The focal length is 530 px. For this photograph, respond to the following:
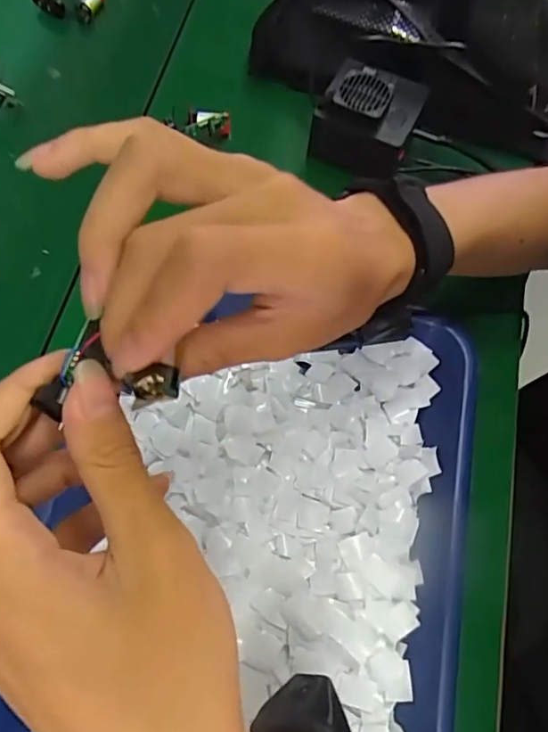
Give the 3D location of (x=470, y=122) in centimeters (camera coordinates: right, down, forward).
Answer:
(17.0, -21.0, 46.5)

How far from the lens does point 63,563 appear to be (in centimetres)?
13.5

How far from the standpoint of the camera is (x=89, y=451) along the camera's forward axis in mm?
156

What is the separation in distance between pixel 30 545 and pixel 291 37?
0.478 meters

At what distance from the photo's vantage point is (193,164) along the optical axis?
0.163 metres

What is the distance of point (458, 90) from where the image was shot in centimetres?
44.2

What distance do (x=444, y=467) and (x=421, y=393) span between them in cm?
5.6

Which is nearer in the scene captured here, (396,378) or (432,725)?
(432,725)

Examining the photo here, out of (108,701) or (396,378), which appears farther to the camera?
(396,378)

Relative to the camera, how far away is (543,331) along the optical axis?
42.0 centimetres

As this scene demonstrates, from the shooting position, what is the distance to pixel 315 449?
352mm

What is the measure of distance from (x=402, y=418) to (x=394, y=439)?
16mm

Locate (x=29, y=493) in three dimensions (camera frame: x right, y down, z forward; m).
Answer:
(-0.087, 0.046, 0.185)

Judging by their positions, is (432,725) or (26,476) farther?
(432,725)

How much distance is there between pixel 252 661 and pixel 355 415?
0.164 meters

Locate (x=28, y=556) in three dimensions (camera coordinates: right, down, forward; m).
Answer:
(-0.062, 0.048, 0.131)

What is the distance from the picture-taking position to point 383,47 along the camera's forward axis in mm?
415

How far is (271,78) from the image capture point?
485mm

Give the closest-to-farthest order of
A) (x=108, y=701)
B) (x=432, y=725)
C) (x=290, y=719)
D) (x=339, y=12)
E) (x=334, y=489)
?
(x=108, y=701) < (x=290, y=719) < (x=432, y=725) < (x=334, y=489) < (x=339, y=12)

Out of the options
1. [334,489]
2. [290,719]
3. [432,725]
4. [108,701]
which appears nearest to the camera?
[108,701]

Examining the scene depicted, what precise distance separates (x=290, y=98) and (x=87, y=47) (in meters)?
0.212

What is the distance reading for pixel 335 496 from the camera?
13.53 inches

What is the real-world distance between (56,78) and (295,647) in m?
0.511
